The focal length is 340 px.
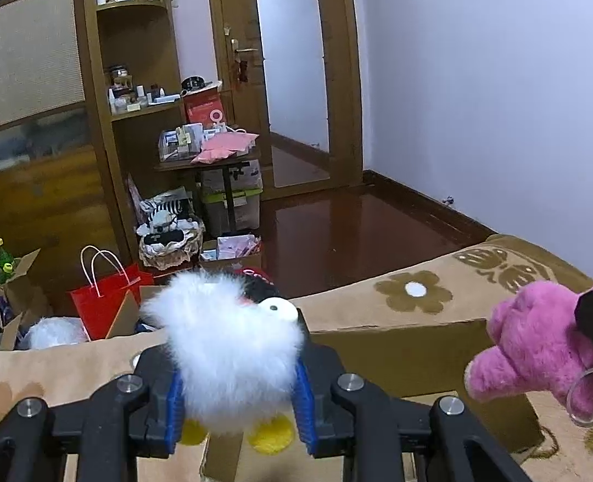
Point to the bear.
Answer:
(541,345)

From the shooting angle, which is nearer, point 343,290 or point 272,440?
point 272,440

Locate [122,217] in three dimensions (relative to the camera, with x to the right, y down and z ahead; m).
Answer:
(-0.670, -0.092, 1.191)

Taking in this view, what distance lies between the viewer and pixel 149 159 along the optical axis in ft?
4.441

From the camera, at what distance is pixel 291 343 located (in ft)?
0.309

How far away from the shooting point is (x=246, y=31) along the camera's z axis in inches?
64.30

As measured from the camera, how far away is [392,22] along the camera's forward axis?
1.628 meters

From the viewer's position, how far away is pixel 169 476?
0.256 m

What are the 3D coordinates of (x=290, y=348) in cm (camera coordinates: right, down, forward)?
(-0.1, 3.0, 9.3)

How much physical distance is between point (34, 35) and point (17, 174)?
584mm

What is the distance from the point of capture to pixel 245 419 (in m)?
0.086

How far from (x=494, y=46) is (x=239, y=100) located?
4.506ft

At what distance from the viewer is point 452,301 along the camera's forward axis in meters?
0.474

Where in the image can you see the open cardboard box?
(430,361)

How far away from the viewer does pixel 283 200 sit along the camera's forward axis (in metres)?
2.175

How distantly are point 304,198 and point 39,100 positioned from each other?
5.370ft

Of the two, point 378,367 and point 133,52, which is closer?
point 378,367

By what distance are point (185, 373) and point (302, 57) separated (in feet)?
6.932

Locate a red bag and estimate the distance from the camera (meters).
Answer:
(102, 295), 0.772 meters
